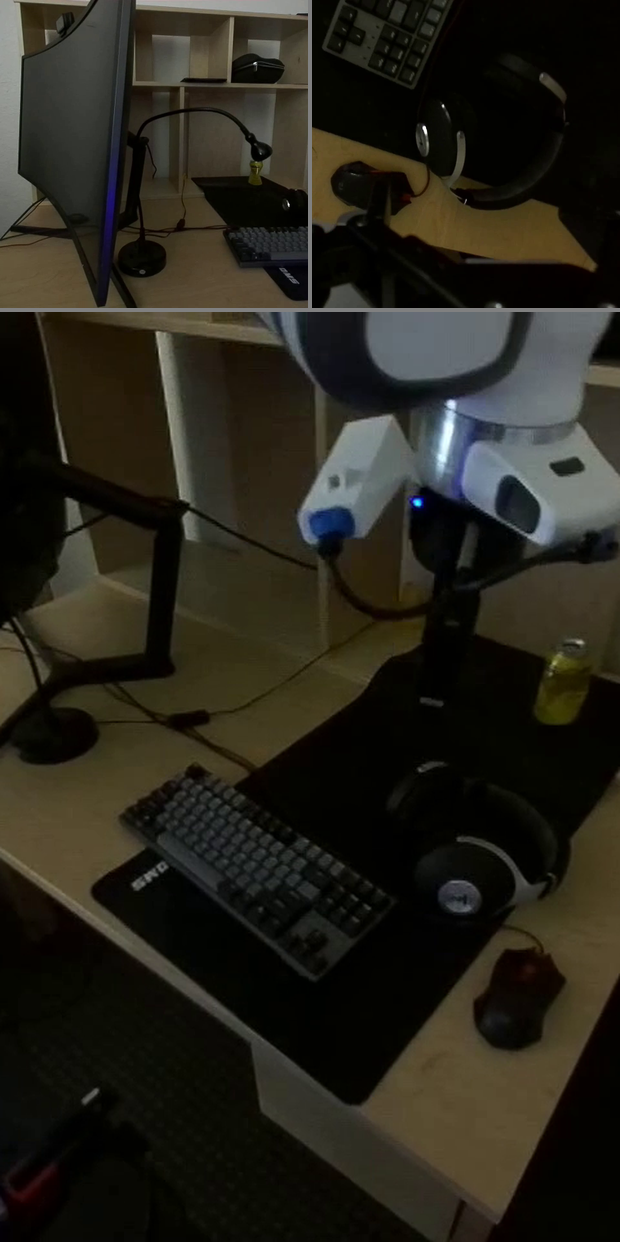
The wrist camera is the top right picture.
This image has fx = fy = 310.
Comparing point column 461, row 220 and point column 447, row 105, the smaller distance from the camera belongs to point column 447, row 105.
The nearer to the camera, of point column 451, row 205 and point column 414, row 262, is point column 414, row 262.
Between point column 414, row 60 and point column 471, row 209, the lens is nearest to point column 414, row 60.
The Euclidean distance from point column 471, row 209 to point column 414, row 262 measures 17 in.
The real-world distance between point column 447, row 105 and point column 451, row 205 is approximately 7 in.
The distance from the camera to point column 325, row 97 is 16 in.
